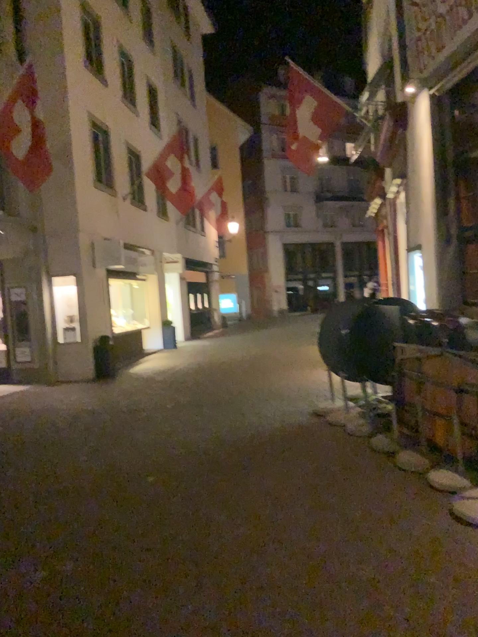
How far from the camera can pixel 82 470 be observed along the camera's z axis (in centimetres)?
487

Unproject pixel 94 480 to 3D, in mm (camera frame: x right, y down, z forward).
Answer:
(-1231, 1450, 4559)

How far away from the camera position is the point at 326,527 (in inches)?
125

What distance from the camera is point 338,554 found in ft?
9.35

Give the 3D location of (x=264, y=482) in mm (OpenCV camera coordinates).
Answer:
(195, 1289, 3996)

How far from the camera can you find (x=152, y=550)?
125 inches

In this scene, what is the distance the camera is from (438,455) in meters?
3.86

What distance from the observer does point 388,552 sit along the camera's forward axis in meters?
2.80

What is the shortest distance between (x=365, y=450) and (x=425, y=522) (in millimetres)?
1304

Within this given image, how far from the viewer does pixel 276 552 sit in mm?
2959

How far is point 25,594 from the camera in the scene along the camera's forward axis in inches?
114

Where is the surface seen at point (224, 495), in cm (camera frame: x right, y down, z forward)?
(-10, 133, 385)

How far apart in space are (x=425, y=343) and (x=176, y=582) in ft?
9.19

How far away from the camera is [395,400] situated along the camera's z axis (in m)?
4.75
